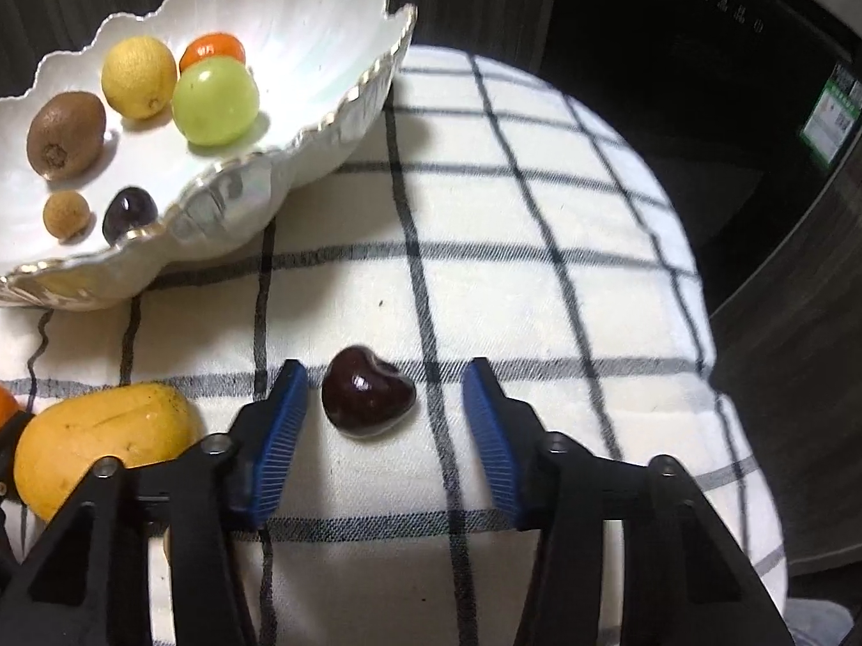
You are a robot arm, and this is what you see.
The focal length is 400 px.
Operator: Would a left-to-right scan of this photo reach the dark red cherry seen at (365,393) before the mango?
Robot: no
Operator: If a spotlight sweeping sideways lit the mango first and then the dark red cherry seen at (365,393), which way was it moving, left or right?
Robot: right
